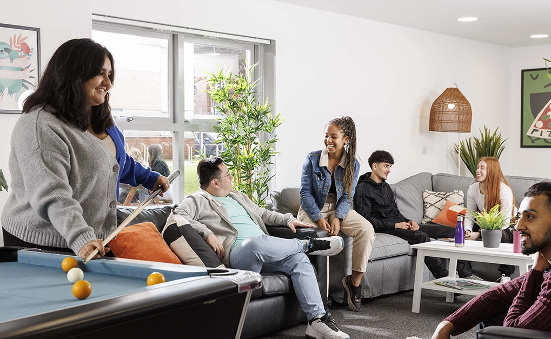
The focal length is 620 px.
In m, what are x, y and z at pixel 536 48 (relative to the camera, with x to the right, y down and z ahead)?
(3.32, -1.54, 7.92)

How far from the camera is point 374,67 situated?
6.33 metres

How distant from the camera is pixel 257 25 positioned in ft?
17.4

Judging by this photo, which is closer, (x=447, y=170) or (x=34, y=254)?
(x=34, y=254)

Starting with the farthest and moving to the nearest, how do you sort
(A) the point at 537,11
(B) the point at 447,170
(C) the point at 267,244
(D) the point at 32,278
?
(B) the point at 447,170
(A) the point at 537,11
(C) the point at 267,244
(D) the point at 32,278

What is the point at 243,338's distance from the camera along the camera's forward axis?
11.6ft

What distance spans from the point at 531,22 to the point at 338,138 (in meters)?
3.08

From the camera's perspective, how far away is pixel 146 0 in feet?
15.0

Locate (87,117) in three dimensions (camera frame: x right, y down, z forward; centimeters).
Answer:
(-70, -19, 237)

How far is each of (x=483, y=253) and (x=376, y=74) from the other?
276 cm

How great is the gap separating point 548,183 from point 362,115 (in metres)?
4.20

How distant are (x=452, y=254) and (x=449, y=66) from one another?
3528 mm

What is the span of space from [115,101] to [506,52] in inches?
215

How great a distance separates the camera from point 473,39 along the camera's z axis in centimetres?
752

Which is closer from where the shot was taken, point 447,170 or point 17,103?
point 17,103

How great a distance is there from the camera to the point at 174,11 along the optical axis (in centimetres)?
475

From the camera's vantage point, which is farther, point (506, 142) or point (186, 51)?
point (506, 142)

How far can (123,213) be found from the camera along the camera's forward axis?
3725mm

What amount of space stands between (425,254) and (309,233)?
87 centimetres

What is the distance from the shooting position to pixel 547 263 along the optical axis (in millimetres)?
1978

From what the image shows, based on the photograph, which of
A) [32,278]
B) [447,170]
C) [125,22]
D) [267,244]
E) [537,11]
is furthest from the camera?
[447,170]

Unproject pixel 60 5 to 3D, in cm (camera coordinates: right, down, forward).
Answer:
(-139, -106, 411)

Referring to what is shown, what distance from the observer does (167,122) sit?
4.95 meters
